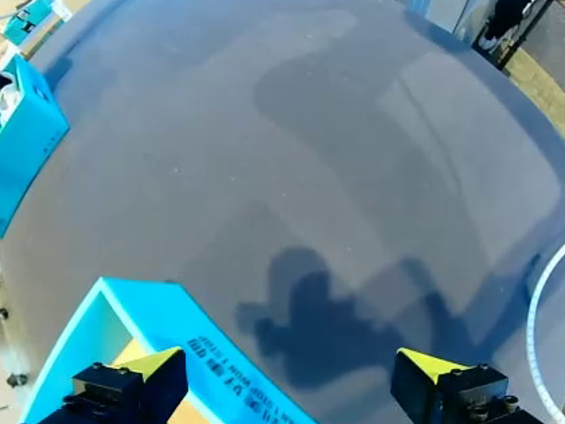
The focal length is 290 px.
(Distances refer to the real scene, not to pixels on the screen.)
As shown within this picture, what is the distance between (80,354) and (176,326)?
12.4cm

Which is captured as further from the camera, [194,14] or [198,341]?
[194,14]

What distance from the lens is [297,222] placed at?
334mm

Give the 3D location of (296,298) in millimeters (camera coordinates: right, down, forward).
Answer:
(16, 97, 310)

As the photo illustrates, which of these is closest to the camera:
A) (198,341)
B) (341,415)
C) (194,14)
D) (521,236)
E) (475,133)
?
(198,341)

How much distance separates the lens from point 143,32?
48.8cm

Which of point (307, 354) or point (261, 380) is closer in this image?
point (261, 380)

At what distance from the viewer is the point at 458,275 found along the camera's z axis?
11.66 inches

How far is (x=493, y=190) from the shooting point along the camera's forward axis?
1.049ft

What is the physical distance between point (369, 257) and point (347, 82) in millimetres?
255

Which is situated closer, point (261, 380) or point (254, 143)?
point (261, 380)

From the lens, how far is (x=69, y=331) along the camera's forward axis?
0.18 meters

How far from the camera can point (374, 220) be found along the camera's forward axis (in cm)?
32.6

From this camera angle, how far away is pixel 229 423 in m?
0.16

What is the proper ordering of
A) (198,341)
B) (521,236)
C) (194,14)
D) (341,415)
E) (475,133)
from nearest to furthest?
(198,341) < (341,415) < (521,236) < (475,133) < (194,14)

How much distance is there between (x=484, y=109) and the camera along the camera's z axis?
1.164ft

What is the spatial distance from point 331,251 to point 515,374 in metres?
0.33

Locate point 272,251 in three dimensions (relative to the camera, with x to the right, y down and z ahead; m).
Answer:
(-0.012, 0.045, 0.328)

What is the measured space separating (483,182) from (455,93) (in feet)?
0.51

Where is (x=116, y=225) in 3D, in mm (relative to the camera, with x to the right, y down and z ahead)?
(-240, 13, 362)

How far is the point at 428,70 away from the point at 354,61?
124mm

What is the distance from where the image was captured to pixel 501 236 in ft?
0.99

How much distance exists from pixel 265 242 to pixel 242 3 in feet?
1.63
